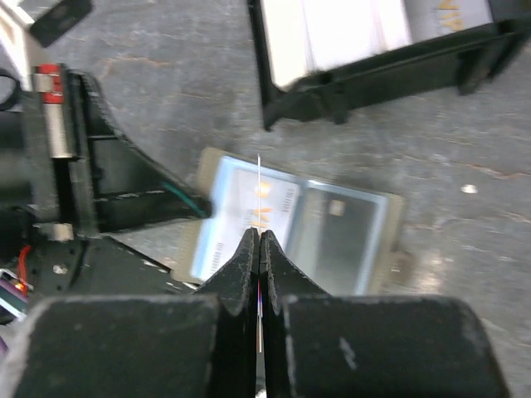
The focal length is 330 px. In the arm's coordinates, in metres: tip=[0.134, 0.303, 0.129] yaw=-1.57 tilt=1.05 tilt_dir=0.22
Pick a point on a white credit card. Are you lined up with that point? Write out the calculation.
White credit card: at (236, 209)
Where the gripper would land if it went straight down: (312, 239)
Offset right in the image ~ -0.064 m
Offset up in the image ~ 0.026 m
Image right, in the arm's axes = (cos(yaw), sin(yaw)) = (cos(-1.57), sin(-1.57)) = (0.001, -1.000)
Image up, in the arm's axes = (-sin(yaw), cos(yaw)) = (1.000, 0.001)
Move = offset right * image right + offset up * image up = -0.064 * (0.001, -1.000) + 0.026 * (1.000, 0.001) = (0.026, 0.064) m
New position = tip + move = (0.134, 0.303) + (0.026, 0.064) = (0.160, 0.367) m
Length of the move = sqrt(0.026**2 + 0.064**2) = 0.069 m
Lined up (within 0.02 m)? 0.069 >= 0.02, so no
